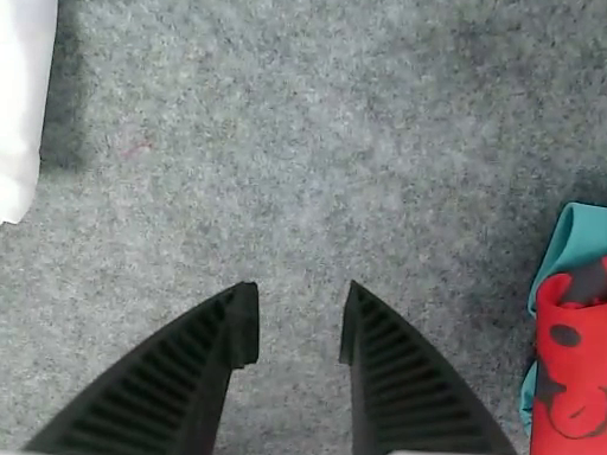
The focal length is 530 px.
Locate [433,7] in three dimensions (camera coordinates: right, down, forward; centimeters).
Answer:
(5.2, -8.8, 21.4)

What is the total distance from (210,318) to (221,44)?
137 mm

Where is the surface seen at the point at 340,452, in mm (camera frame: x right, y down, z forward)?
(19, 115, 279)

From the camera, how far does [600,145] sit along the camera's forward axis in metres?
0.23

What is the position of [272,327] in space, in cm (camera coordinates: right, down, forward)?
(-1.5, 4.8, 25.6)

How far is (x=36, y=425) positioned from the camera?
0.885 ft

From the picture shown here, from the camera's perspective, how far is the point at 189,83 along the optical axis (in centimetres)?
21.9

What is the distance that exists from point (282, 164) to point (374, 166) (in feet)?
0.13

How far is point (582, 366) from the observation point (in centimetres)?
20.9

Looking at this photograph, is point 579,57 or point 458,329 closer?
point 579,57

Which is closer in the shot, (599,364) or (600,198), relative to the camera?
(599,364)

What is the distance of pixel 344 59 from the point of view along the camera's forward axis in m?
0.22

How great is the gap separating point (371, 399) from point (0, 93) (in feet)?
0.66

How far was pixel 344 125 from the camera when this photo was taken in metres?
0.23

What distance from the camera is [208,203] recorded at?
0.775 ft

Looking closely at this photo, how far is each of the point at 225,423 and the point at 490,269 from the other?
150 millimetres

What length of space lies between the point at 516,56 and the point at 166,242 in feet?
0.56

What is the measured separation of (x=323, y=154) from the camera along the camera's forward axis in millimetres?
231

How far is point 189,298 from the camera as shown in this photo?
0.25m

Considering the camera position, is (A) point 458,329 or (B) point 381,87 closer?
(B) point 381,87

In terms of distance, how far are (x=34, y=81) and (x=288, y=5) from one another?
0.11 meters
